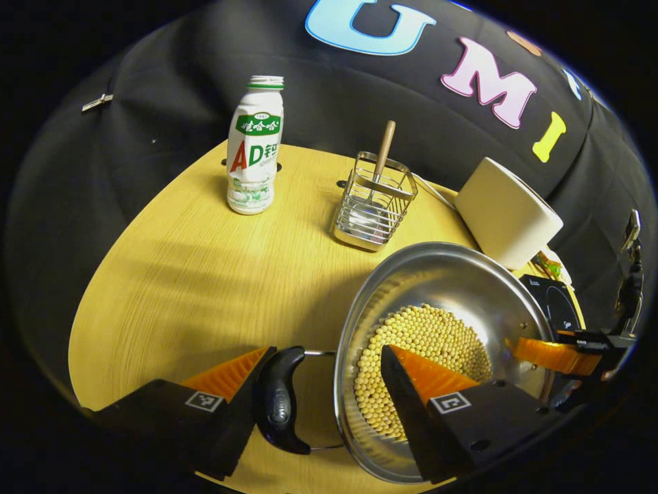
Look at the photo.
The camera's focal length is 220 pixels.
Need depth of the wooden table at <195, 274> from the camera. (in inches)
7.6 inches from the camera.
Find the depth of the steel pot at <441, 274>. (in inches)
It's 9.0 inches away.
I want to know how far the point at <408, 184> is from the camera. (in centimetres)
About 26.0 centimetres.
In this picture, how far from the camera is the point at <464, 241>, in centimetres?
Its depth is about 37.9 centimetres.
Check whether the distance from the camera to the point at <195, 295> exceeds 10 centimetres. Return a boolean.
True
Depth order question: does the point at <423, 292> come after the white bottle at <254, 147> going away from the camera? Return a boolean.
True
